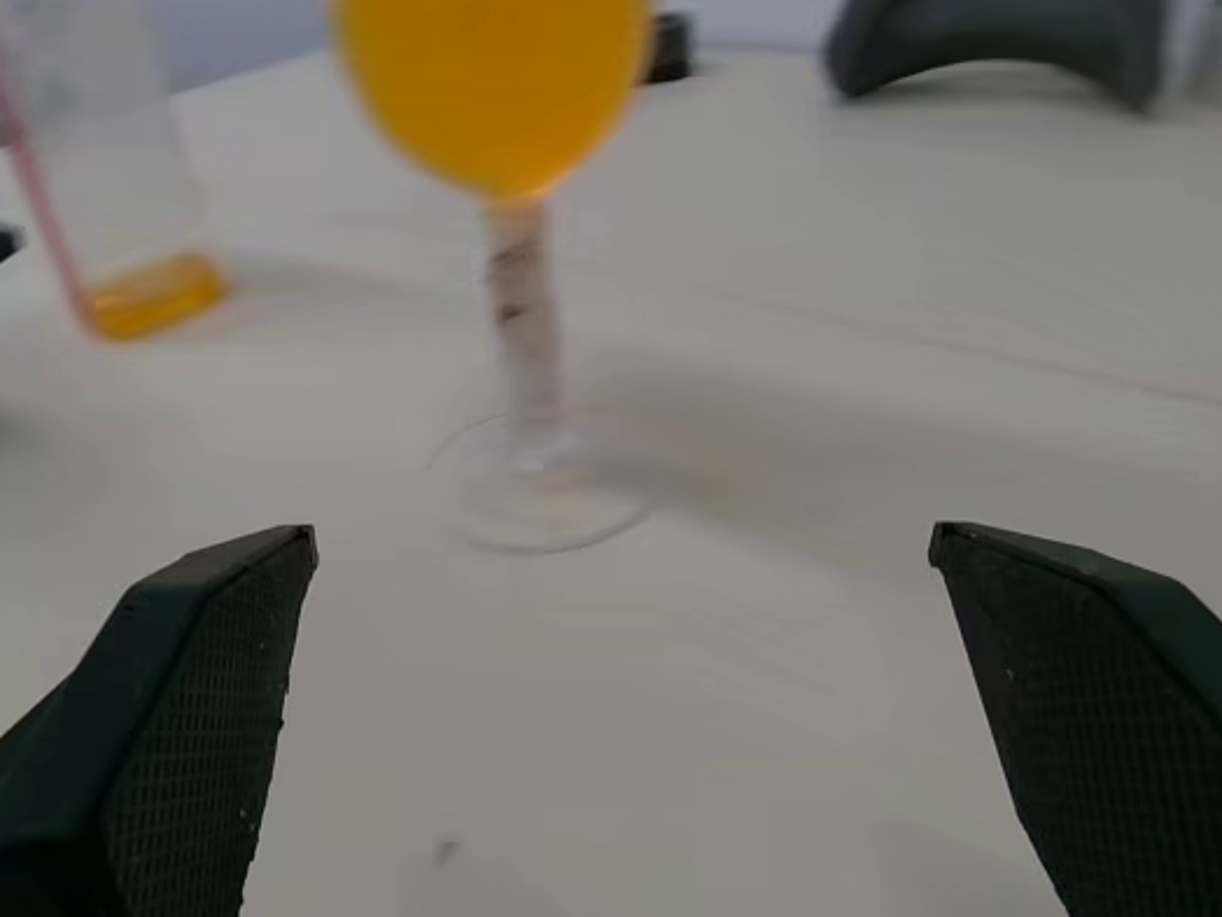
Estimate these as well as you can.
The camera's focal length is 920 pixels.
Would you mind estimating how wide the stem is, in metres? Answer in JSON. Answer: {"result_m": 0.014}
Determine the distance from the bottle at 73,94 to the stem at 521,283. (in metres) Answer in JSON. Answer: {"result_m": 0.216}
